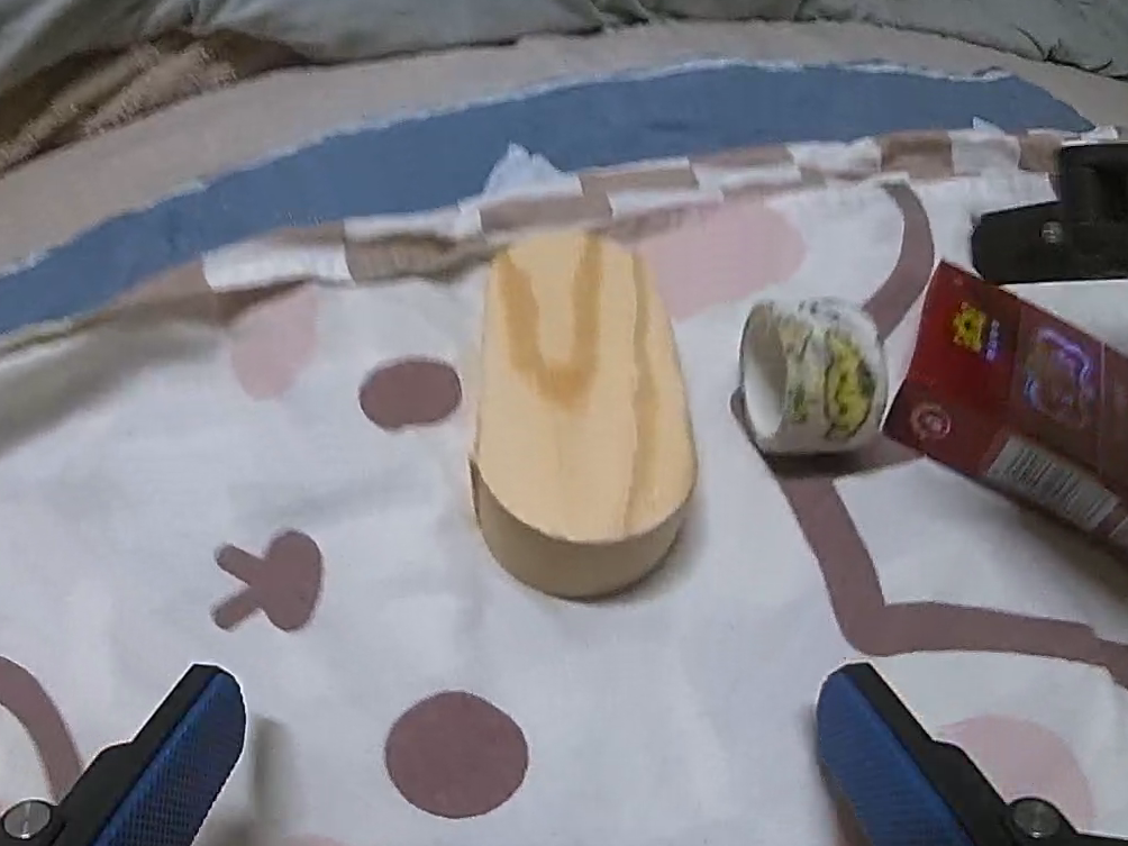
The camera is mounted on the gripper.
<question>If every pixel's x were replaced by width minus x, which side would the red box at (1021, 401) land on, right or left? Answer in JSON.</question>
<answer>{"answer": "left"}</answer>
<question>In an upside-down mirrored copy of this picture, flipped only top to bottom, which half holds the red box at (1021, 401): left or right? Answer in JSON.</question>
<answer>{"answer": "right"}</answer>
